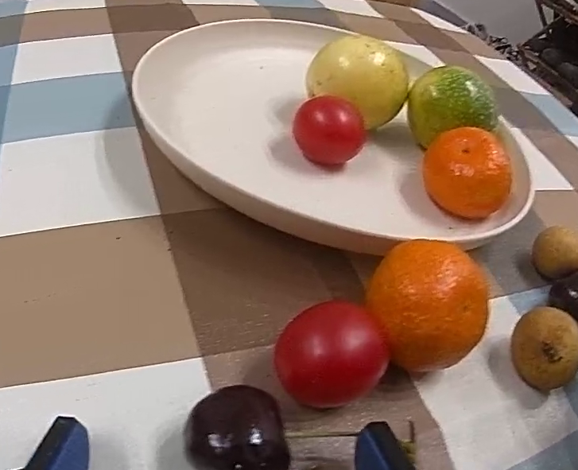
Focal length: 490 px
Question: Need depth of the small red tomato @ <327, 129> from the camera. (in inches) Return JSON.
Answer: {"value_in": 9.0}

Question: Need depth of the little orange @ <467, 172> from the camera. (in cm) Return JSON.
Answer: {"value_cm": 22.3}

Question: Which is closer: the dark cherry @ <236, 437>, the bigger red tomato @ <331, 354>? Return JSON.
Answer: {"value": "dark cherry"}

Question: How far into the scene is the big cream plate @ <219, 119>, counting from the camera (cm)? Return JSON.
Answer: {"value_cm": 25.8}

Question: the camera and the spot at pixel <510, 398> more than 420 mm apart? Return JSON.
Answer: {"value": false}

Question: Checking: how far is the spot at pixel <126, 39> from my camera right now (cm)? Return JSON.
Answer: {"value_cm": 33.2}

